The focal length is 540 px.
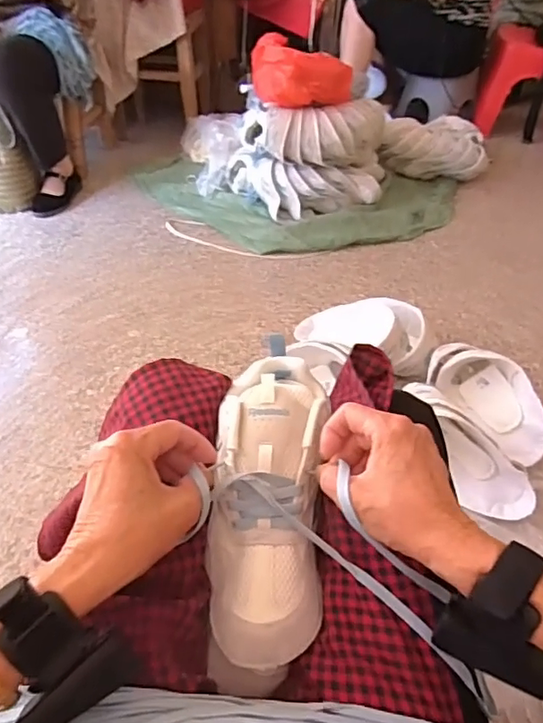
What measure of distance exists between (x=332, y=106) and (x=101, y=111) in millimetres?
831

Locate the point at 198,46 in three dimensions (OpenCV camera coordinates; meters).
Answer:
(-0.240, -1.034, 1.758)

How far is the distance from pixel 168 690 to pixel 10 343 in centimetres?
100.1

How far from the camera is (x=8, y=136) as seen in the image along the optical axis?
1.417 meters

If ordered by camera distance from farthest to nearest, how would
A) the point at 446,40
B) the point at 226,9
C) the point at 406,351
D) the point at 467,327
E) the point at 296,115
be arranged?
1. the point at 226,9
2. the point at 446,40
3. the point at 296,115
4. the point at 467,327
5. the point at 406,351

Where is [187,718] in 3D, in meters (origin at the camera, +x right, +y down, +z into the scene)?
(-0.049, 0.211, 0.316)

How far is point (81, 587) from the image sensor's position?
30.3 cm

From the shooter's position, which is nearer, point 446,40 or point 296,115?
point 296,115

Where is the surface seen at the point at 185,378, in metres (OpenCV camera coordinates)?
(-0.077, 0.015, 0.476)

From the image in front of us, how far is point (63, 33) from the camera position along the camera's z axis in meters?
1.411

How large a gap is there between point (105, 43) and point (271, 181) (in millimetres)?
726

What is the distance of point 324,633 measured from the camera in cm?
38.7

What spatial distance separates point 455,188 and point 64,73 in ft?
3.904

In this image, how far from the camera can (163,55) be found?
171.3 cm

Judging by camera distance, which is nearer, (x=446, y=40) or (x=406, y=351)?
(x=406, y=351)

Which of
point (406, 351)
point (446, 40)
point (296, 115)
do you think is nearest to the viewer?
point (406, 351)

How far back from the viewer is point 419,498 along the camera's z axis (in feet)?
1.116

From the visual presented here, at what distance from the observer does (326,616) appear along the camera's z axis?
0.390 metres

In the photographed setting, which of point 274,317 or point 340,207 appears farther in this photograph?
point 340,207

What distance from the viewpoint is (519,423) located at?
3.080 feet

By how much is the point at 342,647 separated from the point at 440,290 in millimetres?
1084

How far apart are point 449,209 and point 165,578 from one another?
4.832 feet

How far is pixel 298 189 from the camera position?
148.1 cm
